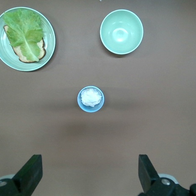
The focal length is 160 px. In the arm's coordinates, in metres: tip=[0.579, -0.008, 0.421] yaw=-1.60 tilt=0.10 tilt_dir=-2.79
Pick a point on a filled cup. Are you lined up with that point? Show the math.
Filled cup: pixel (90, 98)
Where the gripper would land: (93, 95)
Offset right in the picture ≈ -0.010 m
Offset up in the picture ≈ -0.009 m
Picture right, in the arm's axes = (cos(yaw), sin(yaw)) = (cos(-1.60), sin(-1.60)) = (-0.029, -1.000)
Picture up, in the arm's axes = (-sin(yaw), cos(yaw)) = (1.000, -0.029)
Move = offset right × picture right + offset up × picture up = -0.010 × (-0.029, -1.000) + (-0.009) × (1.000, -0.029) = (-0.009, 0.010) m
New position = tip + move = (0.579, -0.008) + (-0.009, 0.010) = (0.570, 0.002) m
Distance to move = √((-0.009)² + 0.010²) = 0.013 m
Lined up (within 0.02 m)? 0.013 < 0.02, so yes
